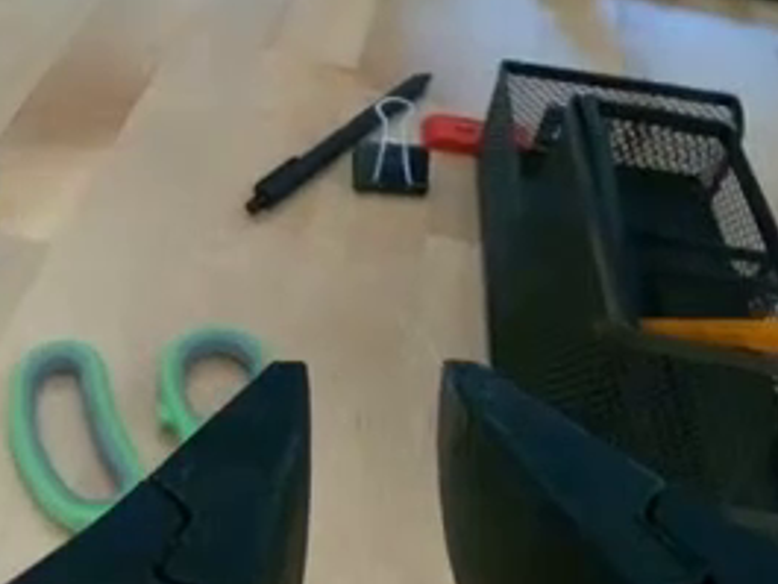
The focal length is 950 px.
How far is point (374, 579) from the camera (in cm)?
27.9
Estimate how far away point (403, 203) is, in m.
0.411
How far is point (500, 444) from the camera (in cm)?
8.1
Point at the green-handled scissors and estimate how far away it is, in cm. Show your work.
Pixel: (63, 356)
Edge pixels: (12, 456), (119, 415)
Apparent size = sqrt((119 - 12)^2 + (456 - 415)^2) = 115 px
True size: about 3.5 cm
Distance from the camera = focal length * true size / apparent size = 950 * 3.5 / 115 = 28.9 cm
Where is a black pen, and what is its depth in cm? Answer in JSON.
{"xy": [297, 171], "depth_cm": 40.6}
